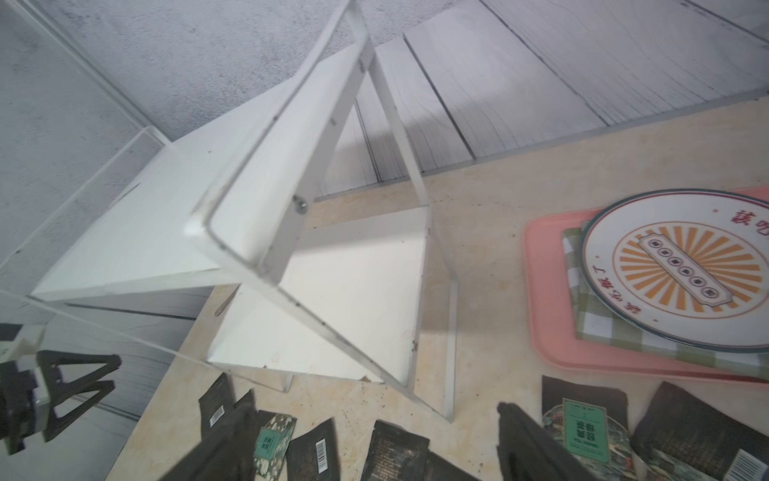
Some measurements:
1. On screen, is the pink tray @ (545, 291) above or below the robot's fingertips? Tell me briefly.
In the image, the pink tray @ (545, 291) is above the robot's fingertips.
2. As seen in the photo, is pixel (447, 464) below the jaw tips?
Yes.
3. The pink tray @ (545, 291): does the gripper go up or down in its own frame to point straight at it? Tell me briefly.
It's down in the gripper's frame.
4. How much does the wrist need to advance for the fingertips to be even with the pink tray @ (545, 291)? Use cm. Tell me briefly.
24.2 cm more.
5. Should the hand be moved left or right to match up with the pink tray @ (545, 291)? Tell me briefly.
Right, that's it.
